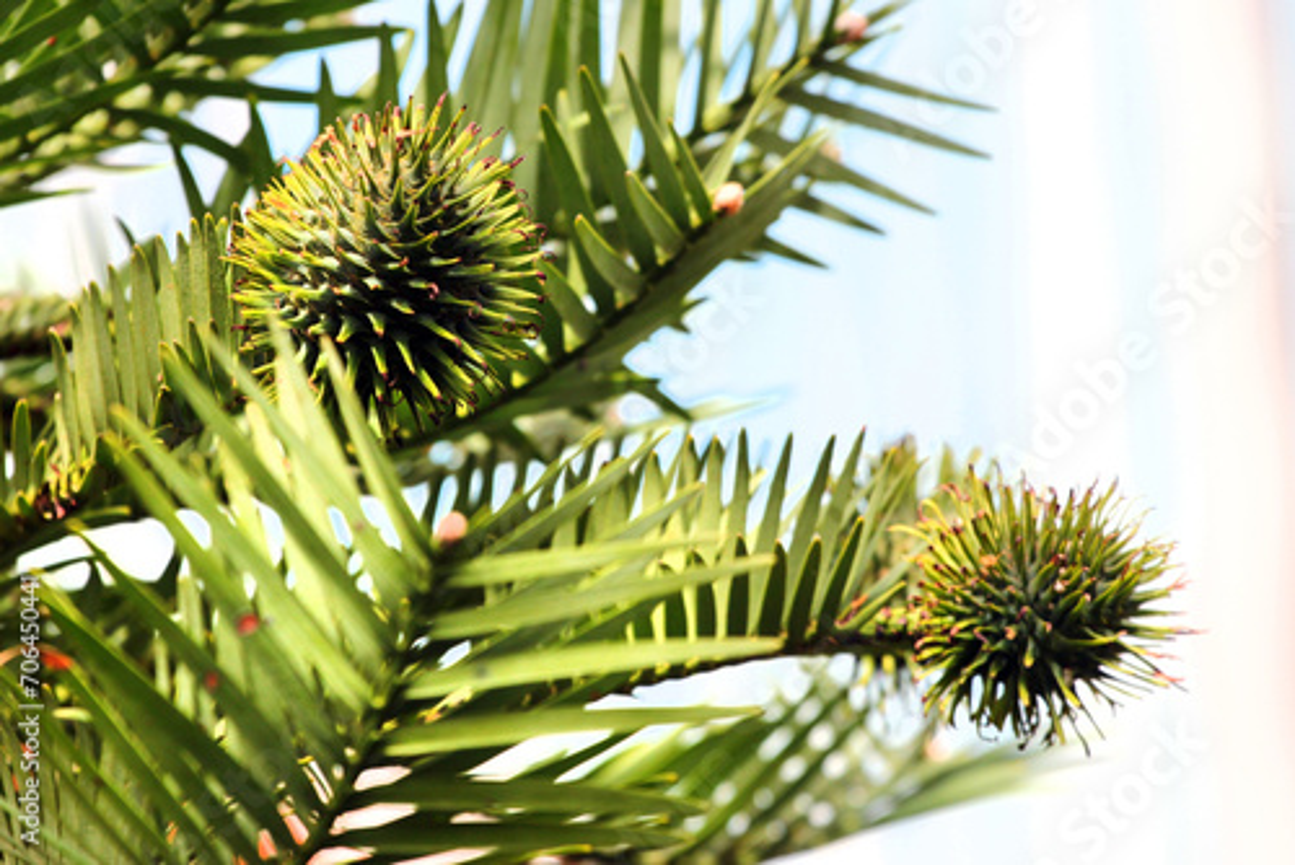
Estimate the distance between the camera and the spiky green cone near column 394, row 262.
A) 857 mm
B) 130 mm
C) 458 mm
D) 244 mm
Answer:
C) 458 mm
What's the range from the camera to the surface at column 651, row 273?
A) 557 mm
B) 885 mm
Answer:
A) 557 mm
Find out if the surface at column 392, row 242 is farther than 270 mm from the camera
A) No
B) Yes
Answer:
B) Yes
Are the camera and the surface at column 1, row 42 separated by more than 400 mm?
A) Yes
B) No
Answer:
A) Yes
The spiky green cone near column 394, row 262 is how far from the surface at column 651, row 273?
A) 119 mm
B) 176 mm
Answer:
A) 119 mm
